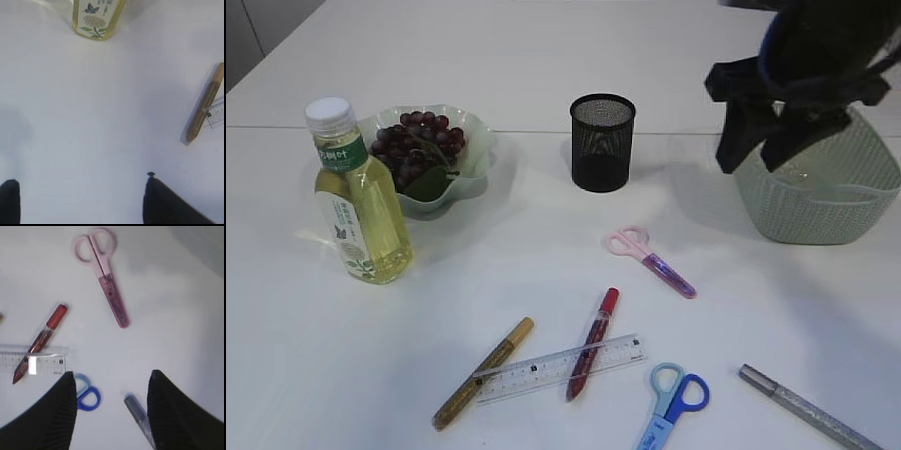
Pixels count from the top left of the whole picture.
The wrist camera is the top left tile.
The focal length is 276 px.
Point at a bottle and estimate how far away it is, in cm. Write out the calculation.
Position in the image: (98, 20)
Endpoints: (72, 20), (118, 20)
Span in pixels = 118 - 72 = 46 px
True span: about 6.0 cm
Depth = focal length * true span / span in pixels = 276 * 6.0 / 46 = 36.0 cm
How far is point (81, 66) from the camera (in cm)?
38.8
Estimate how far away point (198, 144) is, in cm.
38.1
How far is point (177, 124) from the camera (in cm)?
38.3
